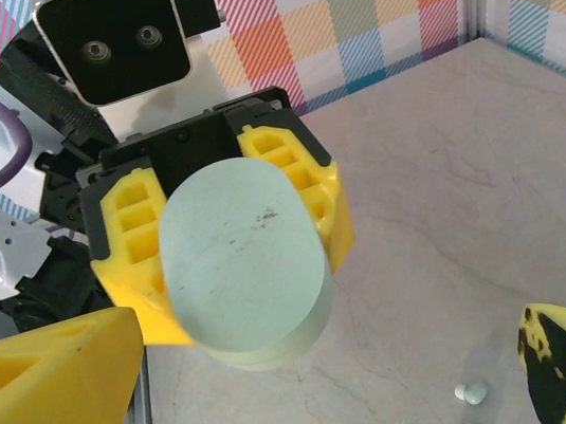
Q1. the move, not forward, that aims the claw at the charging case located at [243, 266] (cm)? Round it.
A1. Needs 2 cm left and 1 cm up to point at the charging case.

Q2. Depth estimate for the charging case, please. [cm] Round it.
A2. Looks like 10 cm.

